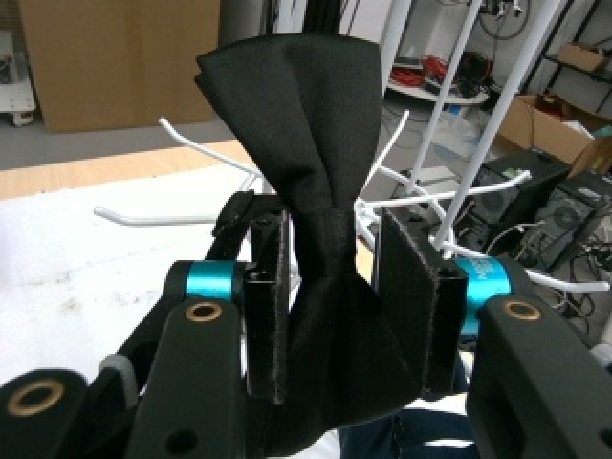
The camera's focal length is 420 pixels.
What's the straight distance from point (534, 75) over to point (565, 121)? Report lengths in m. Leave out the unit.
0.66

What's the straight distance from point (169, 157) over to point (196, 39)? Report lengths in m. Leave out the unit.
1.44

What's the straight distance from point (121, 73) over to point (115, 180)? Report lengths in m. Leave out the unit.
1.46

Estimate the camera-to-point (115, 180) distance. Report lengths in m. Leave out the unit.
0.51

